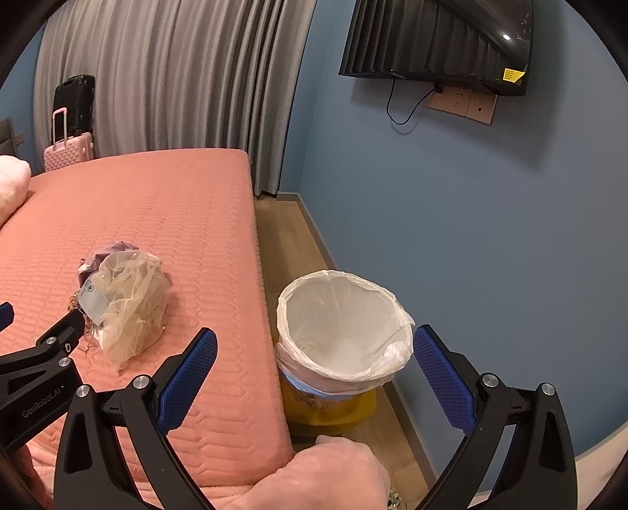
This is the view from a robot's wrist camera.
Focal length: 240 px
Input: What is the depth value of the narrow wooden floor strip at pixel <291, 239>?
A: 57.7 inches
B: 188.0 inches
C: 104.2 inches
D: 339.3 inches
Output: A: 57.7 inches
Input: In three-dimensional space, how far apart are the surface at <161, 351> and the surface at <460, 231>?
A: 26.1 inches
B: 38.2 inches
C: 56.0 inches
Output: A: 26.1 inches
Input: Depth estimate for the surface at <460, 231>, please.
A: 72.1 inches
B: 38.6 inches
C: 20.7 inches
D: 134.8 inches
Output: C: 20.7 inches
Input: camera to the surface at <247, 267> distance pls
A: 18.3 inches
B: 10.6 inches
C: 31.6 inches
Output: A: 18.3 inches
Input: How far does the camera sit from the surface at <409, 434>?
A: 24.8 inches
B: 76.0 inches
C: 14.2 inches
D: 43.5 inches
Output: A: 24.8 inches
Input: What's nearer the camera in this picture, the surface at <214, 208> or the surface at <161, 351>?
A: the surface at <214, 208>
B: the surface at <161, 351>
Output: B: the surface at <161, 351>
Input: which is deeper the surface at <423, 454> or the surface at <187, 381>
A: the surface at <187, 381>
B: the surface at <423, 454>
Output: B: the surface at <423, 454>
